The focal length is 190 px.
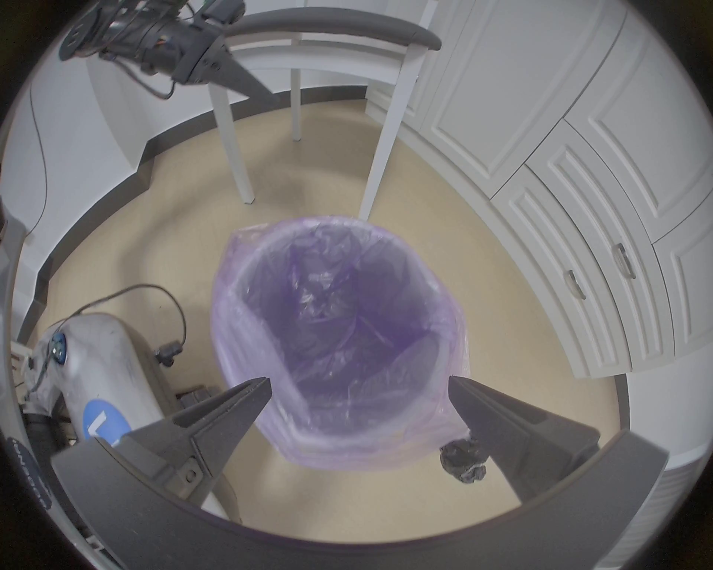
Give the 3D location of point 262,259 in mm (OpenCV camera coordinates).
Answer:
(-99, -28, 190)

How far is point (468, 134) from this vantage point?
48.6 centimetres

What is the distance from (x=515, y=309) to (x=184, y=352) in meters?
0.918

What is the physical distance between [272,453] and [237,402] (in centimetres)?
38.4

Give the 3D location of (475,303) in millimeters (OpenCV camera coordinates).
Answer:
(337, 50, 491)

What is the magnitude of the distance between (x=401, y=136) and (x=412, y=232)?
56.1 centimetres

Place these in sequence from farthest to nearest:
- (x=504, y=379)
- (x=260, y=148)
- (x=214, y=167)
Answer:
(x=260, y=148) → (x=214, y=167) → (x=504, y=379)

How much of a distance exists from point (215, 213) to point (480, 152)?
33.55 inches

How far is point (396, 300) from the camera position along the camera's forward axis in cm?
26.1

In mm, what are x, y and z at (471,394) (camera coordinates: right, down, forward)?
(50, 47, 69)

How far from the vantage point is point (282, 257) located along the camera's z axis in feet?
0.702

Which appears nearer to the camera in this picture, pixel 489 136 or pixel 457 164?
pixel 489 136

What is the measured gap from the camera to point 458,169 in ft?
1.986

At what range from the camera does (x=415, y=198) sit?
603mm

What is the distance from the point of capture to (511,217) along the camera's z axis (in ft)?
1.687

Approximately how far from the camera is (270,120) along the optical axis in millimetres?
682

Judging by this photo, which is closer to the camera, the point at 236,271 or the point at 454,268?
the point at 236,271

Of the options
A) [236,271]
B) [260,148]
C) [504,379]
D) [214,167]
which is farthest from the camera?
[260,148]

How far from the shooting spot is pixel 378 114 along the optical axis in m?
0.751

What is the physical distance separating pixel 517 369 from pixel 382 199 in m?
0.661

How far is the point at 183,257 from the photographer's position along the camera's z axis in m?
0.392

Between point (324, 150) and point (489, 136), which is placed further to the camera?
point (324, 150)

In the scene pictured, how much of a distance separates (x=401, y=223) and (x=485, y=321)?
0.373 m
